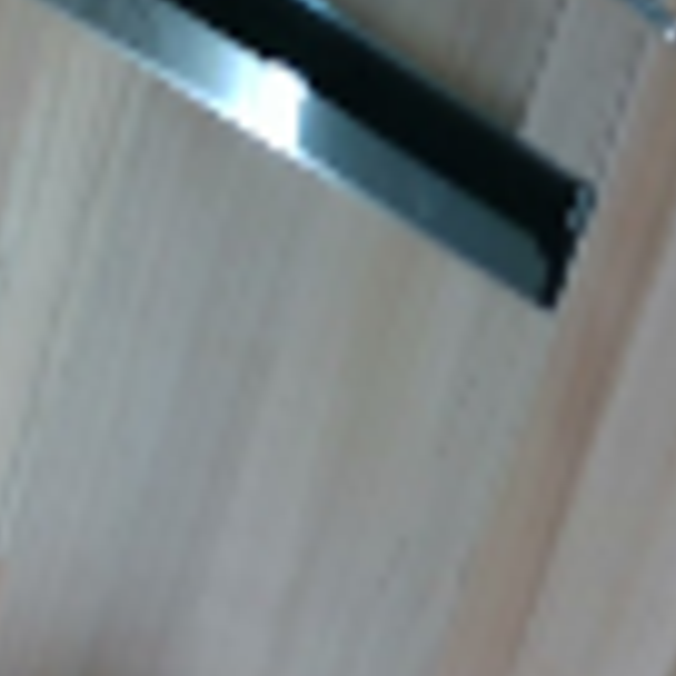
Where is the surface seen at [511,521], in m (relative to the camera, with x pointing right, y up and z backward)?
(0.067, -0.053, -0.475)

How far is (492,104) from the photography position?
16.81 inches

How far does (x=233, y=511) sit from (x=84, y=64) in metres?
0.132

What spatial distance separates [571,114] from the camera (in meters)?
0.437

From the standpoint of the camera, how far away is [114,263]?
1.325ft

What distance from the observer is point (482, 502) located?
469 millimetres

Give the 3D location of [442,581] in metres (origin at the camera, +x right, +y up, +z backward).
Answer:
(0.040, -0.070, -0.473)

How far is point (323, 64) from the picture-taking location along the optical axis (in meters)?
0.382

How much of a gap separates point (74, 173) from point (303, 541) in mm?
134

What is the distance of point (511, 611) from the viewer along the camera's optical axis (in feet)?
1.593

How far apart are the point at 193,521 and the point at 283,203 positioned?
9.3cm

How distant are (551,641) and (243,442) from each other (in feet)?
0.483

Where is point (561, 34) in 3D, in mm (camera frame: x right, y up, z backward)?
(77, 79, -428)

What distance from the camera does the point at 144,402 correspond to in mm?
420

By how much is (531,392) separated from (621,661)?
0.341 feet

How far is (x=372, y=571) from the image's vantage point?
1.520 ft

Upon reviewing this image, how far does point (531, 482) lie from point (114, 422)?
0.161 meters

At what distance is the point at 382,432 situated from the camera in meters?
0.449
